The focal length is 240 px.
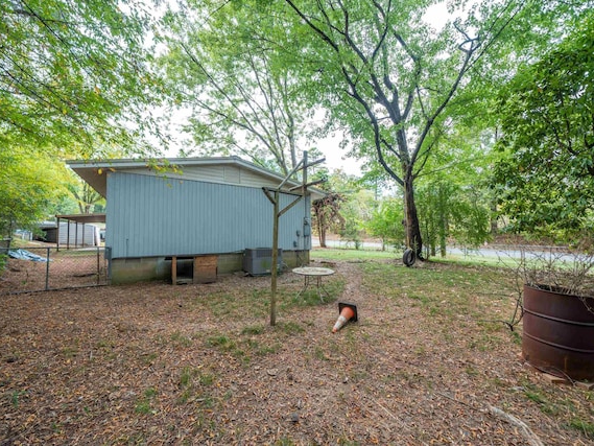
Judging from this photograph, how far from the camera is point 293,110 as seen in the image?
15013 mm

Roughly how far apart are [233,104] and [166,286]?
1213cm

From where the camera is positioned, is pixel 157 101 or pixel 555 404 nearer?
pixel 555 404

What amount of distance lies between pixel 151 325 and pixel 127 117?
3.72m

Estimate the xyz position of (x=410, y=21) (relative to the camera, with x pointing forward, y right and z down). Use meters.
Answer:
(8.36, 3.96, -6.97)

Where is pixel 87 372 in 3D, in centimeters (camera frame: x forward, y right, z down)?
(252, -210, 150)

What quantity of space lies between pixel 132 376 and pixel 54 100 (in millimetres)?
4451

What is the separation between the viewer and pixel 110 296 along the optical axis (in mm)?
5297

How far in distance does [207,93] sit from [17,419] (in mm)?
15396

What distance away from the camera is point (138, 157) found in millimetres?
5271

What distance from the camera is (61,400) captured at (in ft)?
6.93

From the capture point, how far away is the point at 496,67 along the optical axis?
24.1ft

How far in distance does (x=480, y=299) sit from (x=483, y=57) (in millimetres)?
7228

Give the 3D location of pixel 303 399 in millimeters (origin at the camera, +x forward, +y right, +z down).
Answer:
(2114, 59, 1524)

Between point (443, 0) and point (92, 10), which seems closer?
point (92, 10)

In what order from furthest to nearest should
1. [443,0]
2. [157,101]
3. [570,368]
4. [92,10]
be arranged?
[443,0]
[157,101]
[92,10]
[570,368]

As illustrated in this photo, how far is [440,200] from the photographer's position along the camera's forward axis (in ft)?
33.4

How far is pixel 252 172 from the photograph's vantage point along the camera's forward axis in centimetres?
822

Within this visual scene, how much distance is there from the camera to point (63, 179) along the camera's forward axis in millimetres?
10091

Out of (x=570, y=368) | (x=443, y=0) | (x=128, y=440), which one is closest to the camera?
(x=128, y=440)

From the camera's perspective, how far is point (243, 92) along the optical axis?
14657mm

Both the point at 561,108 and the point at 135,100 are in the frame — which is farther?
the point at 135,100

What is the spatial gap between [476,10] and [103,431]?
1121 cm
